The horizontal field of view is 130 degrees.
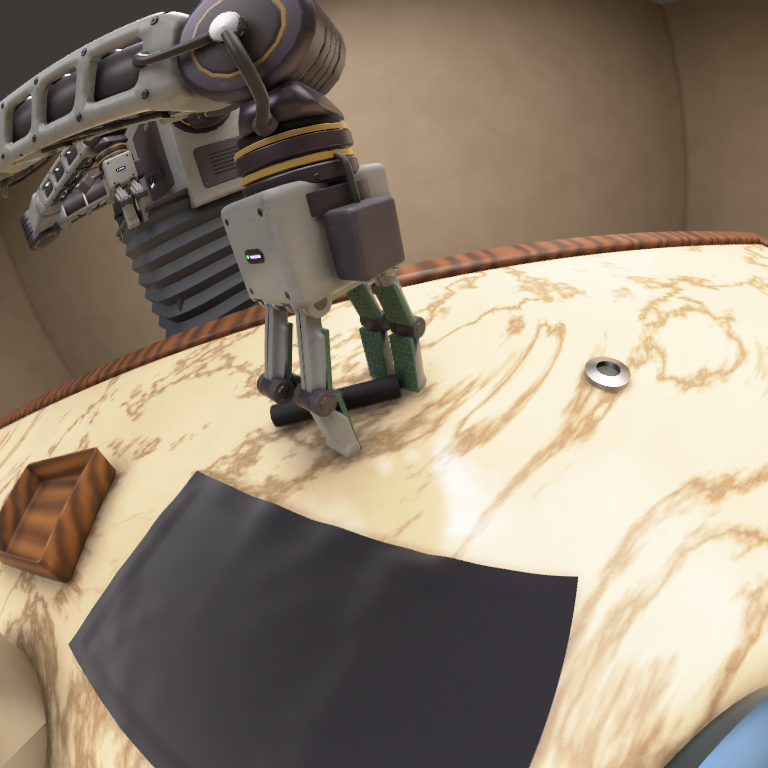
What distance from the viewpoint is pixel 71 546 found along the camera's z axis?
16.9cm

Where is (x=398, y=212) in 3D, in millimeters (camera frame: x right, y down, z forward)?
(107, -1270, 2297)

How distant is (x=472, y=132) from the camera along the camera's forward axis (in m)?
1.950

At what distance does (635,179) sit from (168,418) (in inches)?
143.68

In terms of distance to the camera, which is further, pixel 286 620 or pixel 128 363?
pixel 128 363

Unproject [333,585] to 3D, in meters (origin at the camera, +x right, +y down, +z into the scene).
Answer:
(-0.025, 0.099, 0.145)

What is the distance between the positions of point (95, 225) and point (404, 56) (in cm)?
280.1

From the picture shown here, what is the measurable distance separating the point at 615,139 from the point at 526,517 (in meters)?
3.394

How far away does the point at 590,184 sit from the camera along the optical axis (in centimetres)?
217.2

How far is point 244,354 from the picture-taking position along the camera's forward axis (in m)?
0.383

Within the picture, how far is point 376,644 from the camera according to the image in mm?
116

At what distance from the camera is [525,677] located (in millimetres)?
91

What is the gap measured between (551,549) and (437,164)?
8.514 ft

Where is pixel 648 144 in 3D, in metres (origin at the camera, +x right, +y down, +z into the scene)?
(2.437, -2.207, 1.884)

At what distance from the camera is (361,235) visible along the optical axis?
0.139 m

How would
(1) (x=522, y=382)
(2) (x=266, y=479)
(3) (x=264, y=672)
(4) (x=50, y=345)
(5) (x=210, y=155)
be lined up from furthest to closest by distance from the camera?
(4) (x=50, y=345) > (5) (x=210, y=155) > (1) (x=522, y=382) > (2) (x=266, y=479) > (3) (x=264, y=672)

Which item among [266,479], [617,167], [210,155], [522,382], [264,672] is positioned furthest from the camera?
[617,167]

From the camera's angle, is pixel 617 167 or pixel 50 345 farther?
pixel 50 345

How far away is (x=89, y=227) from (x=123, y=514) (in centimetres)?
325.9

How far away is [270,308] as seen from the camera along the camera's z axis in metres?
0.183

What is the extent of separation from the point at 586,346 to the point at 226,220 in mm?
281

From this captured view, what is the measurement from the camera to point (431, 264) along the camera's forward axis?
45.3 cm

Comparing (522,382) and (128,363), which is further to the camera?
(128,363)
